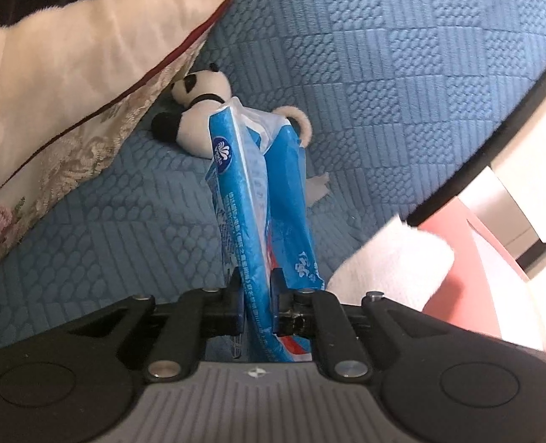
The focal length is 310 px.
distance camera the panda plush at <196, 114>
0.287 metres
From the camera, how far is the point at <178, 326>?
0.078 metres
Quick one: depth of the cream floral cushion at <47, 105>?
0.117 metres
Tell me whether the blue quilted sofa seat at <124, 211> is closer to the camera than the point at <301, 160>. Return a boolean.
false
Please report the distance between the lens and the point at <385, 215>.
0.431 metres
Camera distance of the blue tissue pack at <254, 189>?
0.131 metres
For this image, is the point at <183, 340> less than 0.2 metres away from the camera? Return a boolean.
true
